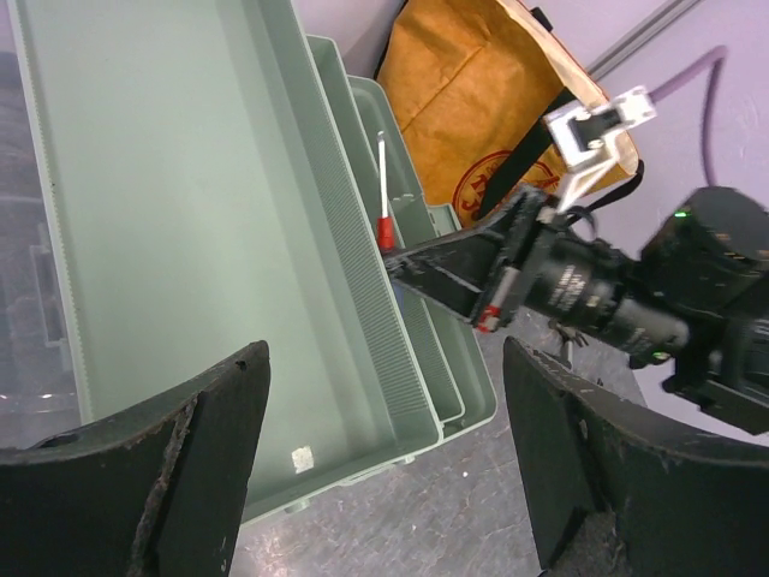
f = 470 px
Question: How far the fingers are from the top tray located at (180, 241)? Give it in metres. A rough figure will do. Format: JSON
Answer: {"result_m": 0.17}

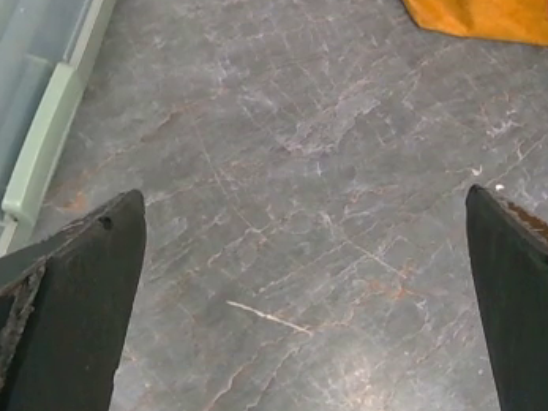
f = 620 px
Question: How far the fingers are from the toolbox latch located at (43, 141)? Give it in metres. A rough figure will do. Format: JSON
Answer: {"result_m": 0.24}

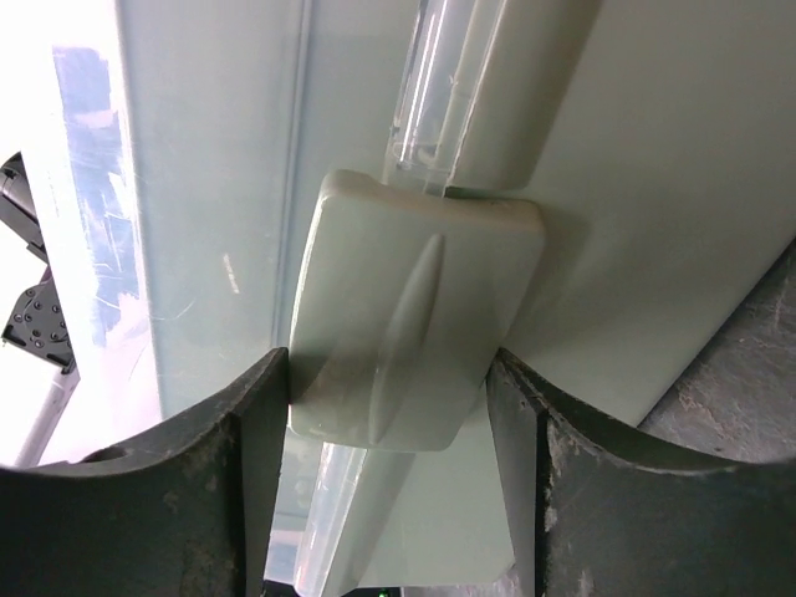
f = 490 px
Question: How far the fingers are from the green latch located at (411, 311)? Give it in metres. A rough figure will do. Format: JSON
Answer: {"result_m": 0.03}

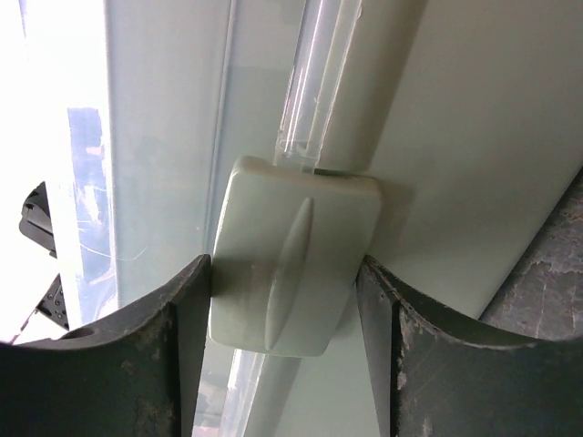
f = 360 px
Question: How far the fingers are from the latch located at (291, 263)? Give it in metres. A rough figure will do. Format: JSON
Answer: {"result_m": 0.02}

